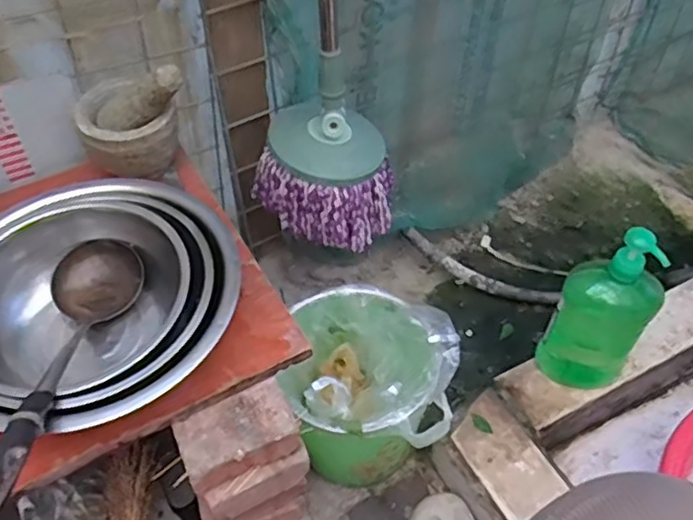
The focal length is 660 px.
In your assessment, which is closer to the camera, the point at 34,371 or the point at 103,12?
the point at 34,371

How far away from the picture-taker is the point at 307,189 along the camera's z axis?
0.853 m

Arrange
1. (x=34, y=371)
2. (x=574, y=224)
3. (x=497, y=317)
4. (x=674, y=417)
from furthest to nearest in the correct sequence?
(x=574, y=224) → (x=497, y=317) → (x=674, y=417) → (x=34, y=371)

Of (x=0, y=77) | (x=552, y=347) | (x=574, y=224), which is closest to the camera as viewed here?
(x=0, y=77)

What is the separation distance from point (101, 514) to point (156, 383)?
30.1cm

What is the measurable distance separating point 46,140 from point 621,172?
3.481 ft

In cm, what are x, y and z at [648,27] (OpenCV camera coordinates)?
(57.2, -44.1, 124.5)

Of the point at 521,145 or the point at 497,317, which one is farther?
the point at 521,145

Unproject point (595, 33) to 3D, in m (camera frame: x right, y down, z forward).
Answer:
(0.446, -0.407, 1.179)

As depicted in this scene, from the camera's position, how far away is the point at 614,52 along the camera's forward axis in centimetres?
125.4

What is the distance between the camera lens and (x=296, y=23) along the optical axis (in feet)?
2.735

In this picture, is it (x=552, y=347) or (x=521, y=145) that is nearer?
(x=552, y=347)

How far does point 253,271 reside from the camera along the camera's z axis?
0.728 metres

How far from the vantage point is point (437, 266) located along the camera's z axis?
117.5 centimetres

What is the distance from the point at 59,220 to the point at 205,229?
0.142 m

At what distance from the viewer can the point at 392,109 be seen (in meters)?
1.048

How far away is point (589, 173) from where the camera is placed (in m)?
1.333

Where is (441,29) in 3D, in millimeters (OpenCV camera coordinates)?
(145, -351, 999)

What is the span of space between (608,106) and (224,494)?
1.109 m

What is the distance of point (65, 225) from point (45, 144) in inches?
8.50

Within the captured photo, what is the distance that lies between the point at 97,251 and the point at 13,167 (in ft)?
0.704

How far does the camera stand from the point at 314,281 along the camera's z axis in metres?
1.159

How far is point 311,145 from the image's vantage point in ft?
2.854
